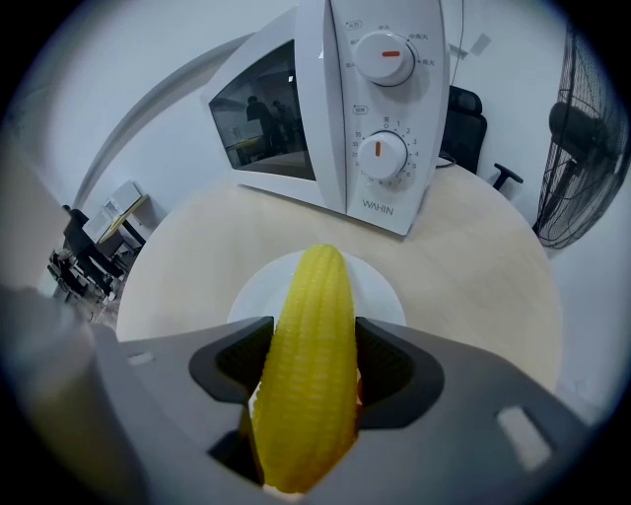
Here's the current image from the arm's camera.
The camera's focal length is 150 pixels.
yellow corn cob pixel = (311, 365)
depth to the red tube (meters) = no red tube in view
